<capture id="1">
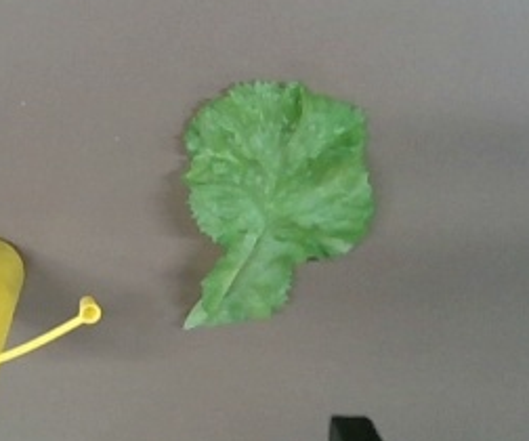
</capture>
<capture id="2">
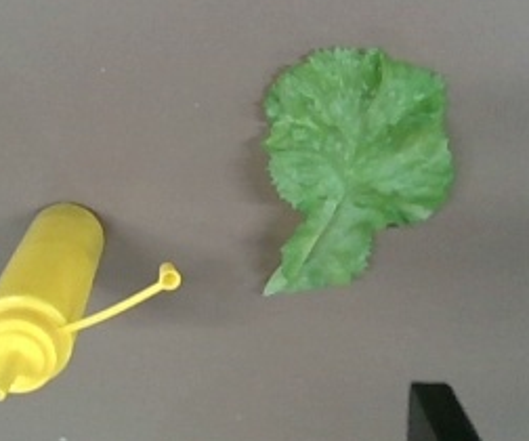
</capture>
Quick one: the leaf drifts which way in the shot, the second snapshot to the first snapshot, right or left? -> left
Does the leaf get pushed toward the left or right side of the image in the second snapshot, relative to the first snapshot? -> right
